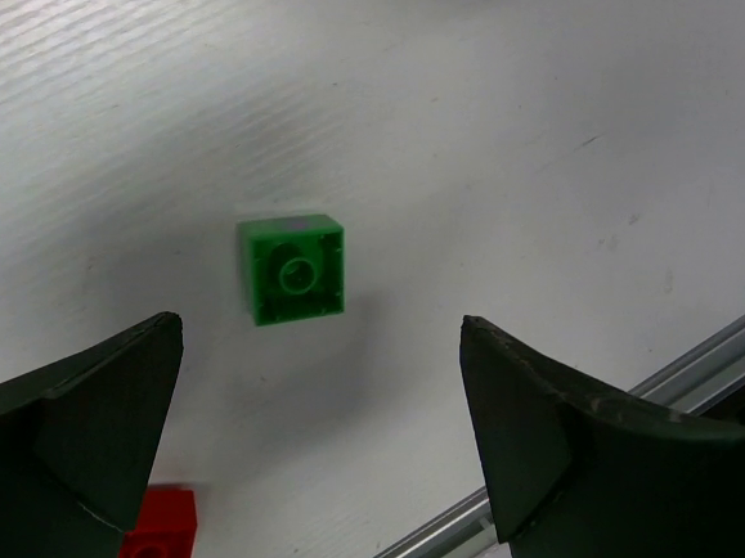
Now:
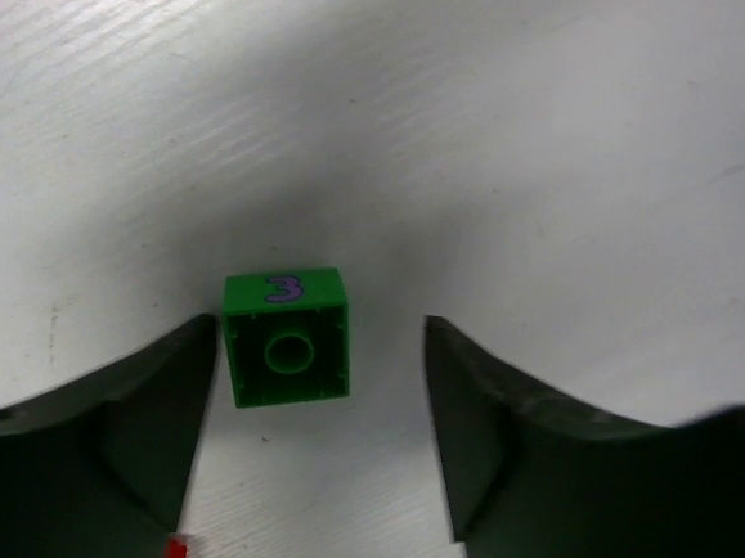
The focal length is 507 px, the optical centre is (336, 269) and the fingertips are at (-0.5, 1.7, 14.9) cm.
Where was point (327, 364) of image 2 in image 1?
[326, 285]
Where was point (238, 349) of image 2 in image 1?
[259, 272]
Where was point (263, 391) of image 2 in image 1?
[276, 311]
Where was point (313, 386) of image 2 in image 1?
[315, 305]
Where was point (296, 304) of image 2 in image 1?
[305, 232]
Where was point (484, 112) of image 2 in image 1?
[421, 95]
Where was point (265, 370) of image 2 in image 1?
[279, 291]
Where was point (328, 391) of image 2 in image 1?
[327, 308]
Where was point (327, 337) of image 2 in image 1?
[326, 262]
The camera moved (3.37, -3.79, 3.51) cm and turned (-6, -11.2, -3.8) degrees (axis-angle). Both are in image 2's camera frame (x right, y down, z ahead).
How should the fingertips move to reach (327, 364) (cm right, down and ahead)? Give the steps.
Same point in image 1: (326, 285)
Lens distortion: small
Corrected for the turn = (326, 285) rotated by (6, 11.2, 3.8) degrees = (427, 234)
Shift in y = 234 - 364 = -130 px
Pixels from centre = 234 - 269 = -35 px
Depth = (focal length * move down - pixels from centre * move ahead) / shift = (507 * (-3.79) - (-35) * 3.51) / (-130) = (-1921.53 - (-122.85)) / (-130) = -1798.68 / (-130) = 13.8 cm
Right of the camera = (x - centre x) * depth / focal length = (327 - 336) * 13.8 / 507 = -0.2 cm
Down from the camera = (y - centre y) * depth / focal length = (364 - 269) * 13.8 / 507 = 2.6 cm
From the fingertips = (right, down, depth) - fingertips = (-0.2, 2.6, 13.8) - (-0.5, 1.7, 14.9) = (0.3, 0.9, -1.1) cm
Would closing now pinch that exact spot? yes
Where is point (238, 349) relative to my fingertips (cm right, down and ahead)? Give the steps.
Same point in image 1: (259, 272)
Lens distortion: small
Corrected for the turn = (259, 272) rotated by (6, 11.2, 3.8) degrees = (360, 217)
Shift in y = 217 - 349 = -132 px
Pixels from centre = 217 - 269 = -52 px
Depth = (focal length * move down - pixels from centre * move ahead) / shift = (507 * (-3.79) - (-52) * 3.51) / (-132) = (-1921.53 - (-182.52)) / (-132) = -1739.01 / (-132) = 13.2 cm
Right of the camera = (x - centre x) * depth / focal length = (238 - 336) * 13.2 / 507 = -2.6 cm
Down from the camera = (y - centre y) * depth / focal length = (349 - 269) * 13.2 / 507 = 2.1 cm
From the fingertips = (right, down, depth) - fingertips = (-2.6, 2.1, 13.2) - (-0.5, 1.7, 14.9) = (-2.1, 0.4, -1.7) cm
Would closing now pinch that exact spot? maybe
